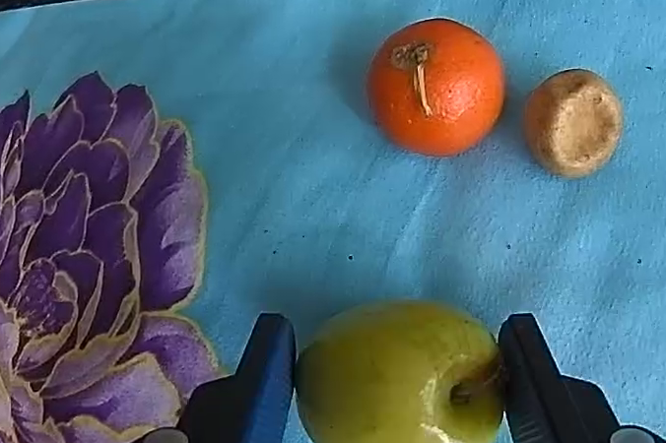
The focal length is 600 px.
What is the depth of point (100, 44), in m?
0.227
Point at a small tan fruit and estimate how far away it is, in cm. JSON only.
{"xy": [570, 114], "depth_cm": 13.8}
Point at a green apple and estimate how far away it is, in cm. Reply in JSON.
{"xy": [395, 385], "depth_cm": 10.7}
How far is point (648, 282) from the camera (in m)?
0.133
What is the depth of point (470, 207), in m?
0.154
